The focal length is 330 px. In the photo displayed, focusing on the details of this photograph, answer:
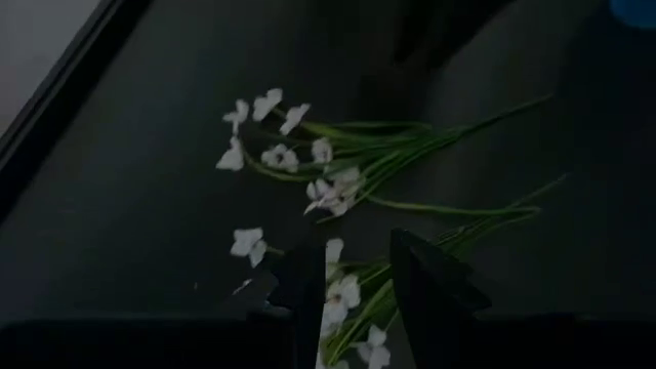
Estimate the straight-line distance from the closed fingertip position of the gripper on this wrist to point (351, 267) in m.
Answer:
0.20

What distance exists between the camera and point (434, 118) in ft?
1.15

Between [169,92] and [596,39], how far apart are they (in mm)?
486

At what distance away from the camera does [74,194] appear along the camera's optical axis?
1.114ft

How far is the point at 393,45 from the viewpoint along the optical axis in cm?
38.0

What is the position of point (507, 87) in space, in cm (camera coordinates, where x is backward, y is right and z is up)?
(-35.9, 19.3, 10.9)

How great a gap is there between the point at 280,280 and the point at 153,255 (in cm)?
29.8

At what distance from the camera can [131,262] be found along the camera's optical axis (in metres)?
0.32

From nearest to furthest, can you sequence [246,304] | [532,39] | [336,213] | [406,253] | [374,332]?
[246,304] < [406,253] < [374,332] < [336,213] < [532,39]

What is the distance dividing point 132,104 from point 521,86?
1.408ft

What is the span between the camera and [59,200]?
1.110 feet

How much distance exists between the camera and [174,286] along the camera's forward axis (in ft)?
1.01

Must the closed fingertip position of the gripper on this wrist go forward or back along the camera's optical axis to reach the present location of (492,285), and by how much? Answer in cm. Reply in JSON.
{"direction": "back", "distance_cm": 4.2}

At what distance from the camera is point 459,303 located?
0.199 feet

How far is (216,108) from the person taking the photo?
1.192 ft

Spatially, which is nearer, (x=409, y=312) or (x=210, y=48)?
(x=409, y=312)

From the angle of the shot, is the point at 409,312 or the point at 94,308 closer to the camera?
the point at 409,312

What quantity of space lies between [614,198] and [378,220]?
0.23 meters

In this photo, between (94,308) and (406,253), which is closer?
(406,253)

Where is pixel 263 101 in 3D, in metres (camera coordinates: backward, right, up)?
(-0.362, -0.072, 0.093)

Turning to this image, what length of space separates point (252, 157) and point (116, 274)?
6.73 inches

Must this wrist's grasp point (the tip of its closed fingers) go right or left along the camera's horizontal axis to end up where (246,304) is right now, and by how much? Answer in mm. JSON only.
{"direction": "left", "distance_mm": 26}

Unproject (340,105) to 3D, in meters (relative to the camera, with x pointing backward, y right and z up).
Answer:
(-0.359, 0.012, 0.089)

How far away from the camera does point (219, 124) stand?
357 millimetres

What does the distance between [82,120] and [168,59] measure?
11.6 cm

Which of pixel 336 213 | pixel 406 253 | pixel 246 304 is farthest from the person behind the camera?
pixel 336 213

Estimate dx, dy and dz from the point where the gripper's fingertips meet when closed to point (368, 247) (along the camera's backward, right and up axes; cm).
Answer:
(-20.4, 2.6, -3.7)
